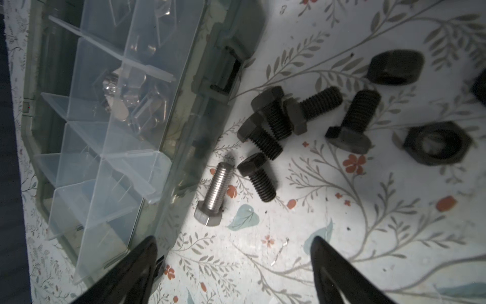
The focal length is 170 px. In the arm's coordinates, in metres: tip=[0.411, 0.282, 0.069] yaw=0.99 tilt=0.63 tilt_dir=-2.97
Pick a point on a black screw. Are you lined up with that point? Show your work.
Black screw: pixel (265, 102)
Where the gripper would land if lowered vertically: (262, 209)
Error right in the picture ≈ 0.011 m
Error up in the picture ≈ 0.079 m
Picture right, in the arm's axes = (cos(yaw), sin(yaw)) = (cos(0.99), sin(0.99)) = (0.549, 0.836)
Picture up, in the arm's axes = (-sin(yaw), cos(yaw)) = (-0.836, 0.549)
Move = error right * picture right + error up * picture up = 0.011 * (0.549, 0.836) + 0.079 * (-0.836, 0.549) = (-0.060, 0.053) m
New position = tip + move = (0.411, 0.282) + (-0.060, 0.053) = (0.351, 0.335) m
Distance to move = sqrt((-0.060)^2 + 0.053^2) = 0.080 m
Lined up (within 0.02 m)? 0.080 >= 0.02, so no
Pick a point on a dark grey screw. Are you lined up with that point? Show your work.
Dark grey screw: pixel (250, 169)
Where the gripper would land if lowered vertically: (262, 209)
Error right in the picture ≈ -0.003 m
Error up in the picture ≈ 0.035 m
Picture right, in the arm's axes = (cos(yaw), sin(yaw)) = (cos(0.99), sin(0.99)) = (0.549, 0.836)
Picture up, in the arm's axes = (-sin(yaw), cos(yaw)) = (-0.836, 0.549)
Move = error right * picture right + error up * picture up = -0.003 * (0.549, 0.836) + 0.035 * (-0.836, 0.549) = (-0.031, 0.017) m
New position = tip + move = (0.411, 0.282) + (-0.031, 0.017) = (0.380, 0.299) m
Distance to move = sqrt((-0.031)^2 + 0.017^2) = 0.035 m
Lined up (within 0.02 m)? 0.035 >= 0.02, so no
